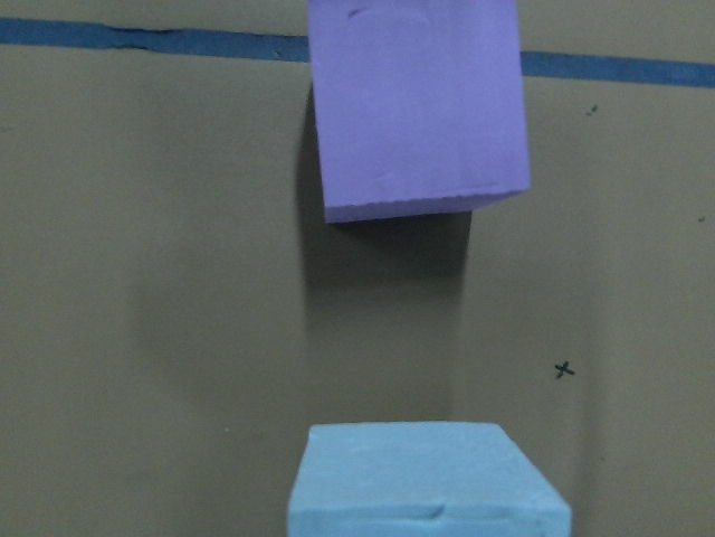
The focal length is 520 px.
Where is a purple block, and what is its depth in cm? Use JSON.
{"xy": [418, 77], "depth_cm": 14.4}
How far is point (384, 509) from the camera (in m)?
0.104
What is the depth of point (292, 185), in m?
0.201
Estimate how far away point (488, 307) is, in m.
0.207
